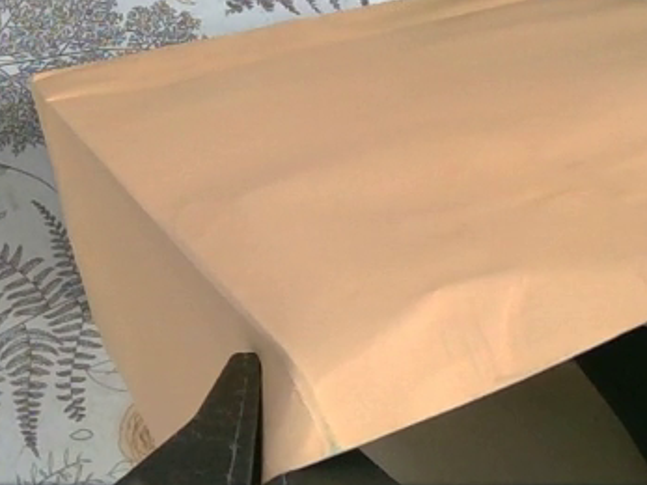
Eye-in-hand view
Tell me the distance between the camera and point (x=245, y=228). Roughly 17.1 cm from the viewpoint.
So how far away from us is point (x=504, y=138) in this picture? It's about 19.9 cm away.
From where the camera sits, does point (x=107, y=161) lie nearer than point (x=56, y=249)? (yes/no) yes
Report the depth value at point (x=575, y=290). Point (x=575, y=290) sits about 15.2 cm away.
Now find how far point (x=267, y=269) is from point (x=245, y=228). They're about 1.8 cm apart.
point (x=273, y=304) further than 7.5 cm from cam
(yes/no) yes
Estimate the distance from the camera to point (x=267, y=269). Depth: 15.6 cm.
